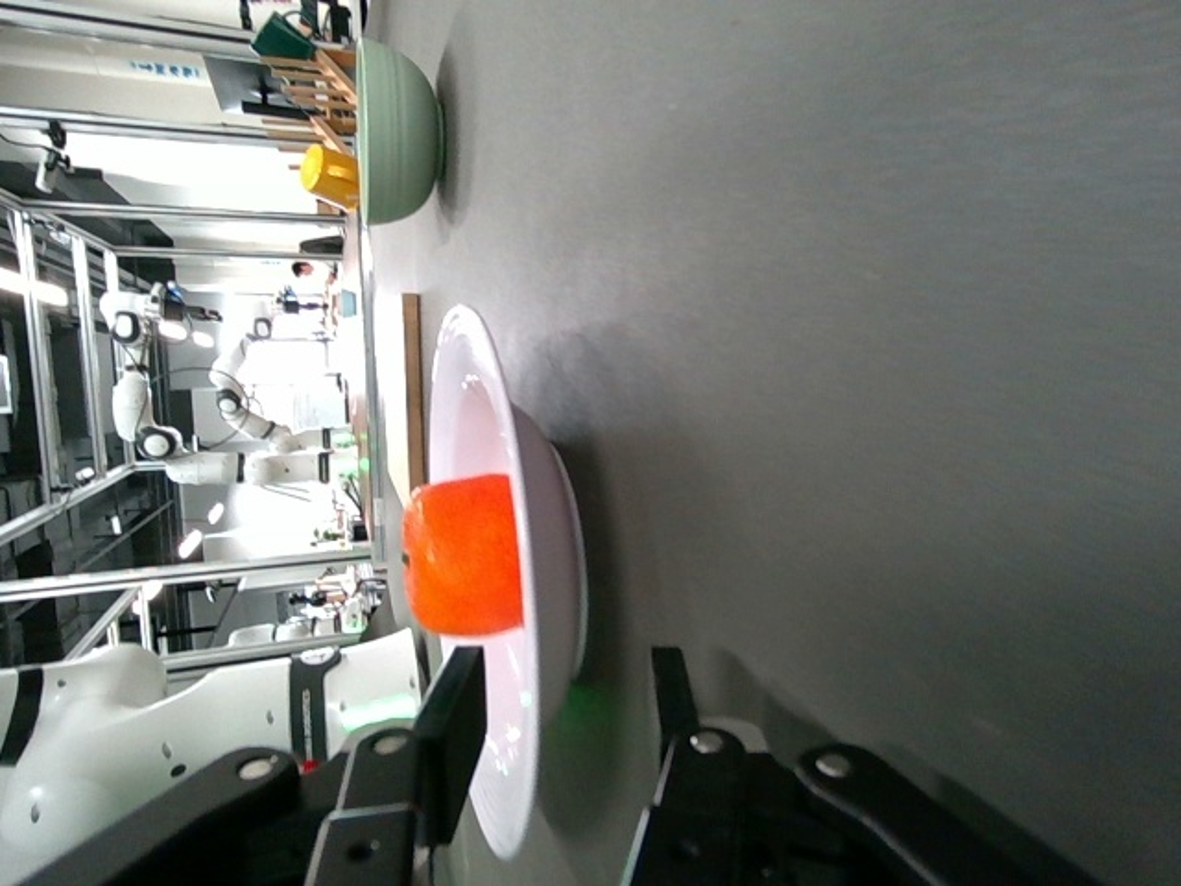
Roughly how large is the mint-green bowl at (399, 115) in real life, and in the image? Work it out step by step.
True size ≈ 11.2 cm
Edge pixels: (400, 54), (400, 218)
Size in pixels = 218 - 54 = 164 px
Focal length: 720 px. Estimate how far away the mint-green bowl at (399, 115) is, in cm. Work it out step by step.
Distance = focal length × true size / size in pixels = 720 × 11.2 / 164 = 49.2 cm
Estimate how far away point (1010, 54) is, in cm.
9.4
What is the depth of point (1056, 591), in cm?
9.1
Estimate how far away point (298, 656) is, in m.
0.820
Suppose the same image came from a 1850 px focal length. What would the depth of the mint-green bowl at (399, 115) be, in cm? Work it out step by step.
Distance = focal length × true size / size in pixels = 1850 × 11.2 / 164 = 126.3 cm
